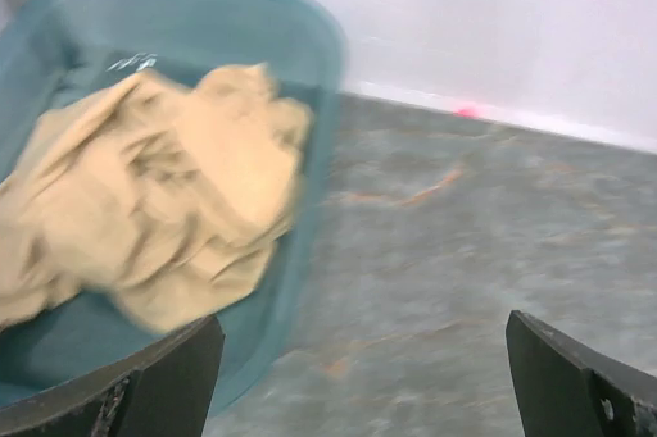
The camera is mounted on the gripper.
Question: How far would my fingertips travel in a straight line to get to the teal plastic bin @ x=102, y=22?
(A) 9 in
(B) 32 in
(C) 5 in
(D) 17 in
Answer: D

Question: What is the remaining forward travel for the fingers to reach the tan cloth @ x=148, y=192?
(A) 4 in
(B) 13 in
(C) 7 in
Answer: C

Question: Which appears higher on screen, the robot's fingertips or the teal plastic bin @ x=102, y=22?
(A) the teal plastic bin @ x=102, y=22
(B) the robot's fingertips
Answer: A

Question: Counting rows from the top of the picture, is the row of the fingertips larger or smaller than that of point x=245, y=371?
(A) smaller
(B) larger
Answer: A

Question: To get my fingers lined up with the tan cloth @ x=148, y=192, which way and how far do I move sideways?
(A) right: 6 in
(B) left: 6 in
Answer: B

